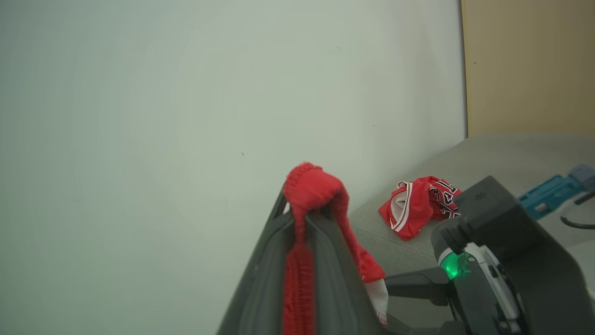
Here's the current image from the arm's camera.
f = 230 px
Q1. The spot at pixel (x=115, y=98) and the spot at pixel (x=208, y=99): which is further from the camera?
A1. the spot at pixel (x=208, y=99)

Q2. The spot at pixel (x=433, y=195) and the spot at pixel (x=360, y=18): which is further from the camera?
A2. the spot at pixel (x=360, y=18)

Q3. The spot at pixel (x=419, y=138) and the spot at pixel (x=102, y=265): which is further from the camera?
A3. the spot at pixel (x=419, y=138)

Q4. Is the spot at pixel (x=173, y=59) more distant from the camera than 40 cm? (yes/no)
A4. yes

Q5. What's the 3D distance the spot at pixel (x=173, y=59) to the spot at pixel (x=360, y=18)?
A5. 69.2 cm

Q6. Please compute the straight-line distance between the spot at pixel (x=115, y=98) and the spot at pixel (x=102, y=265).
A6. 37.3 cm

